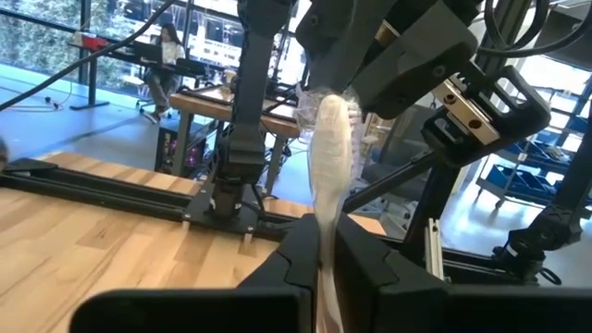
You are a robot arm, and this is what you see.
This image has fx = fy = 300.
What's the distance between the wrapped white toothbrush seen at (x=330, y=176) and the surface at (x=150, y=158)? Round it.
3.0 m

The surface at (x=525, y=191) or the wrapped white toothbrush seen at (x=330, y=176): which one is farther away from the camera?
the surface at (x=525, y=191)

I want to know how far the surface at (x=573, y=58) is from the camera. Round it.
3.9 m

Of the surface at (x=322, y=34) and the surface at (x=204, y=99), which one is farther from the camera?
the surface at (x=204, y=99)

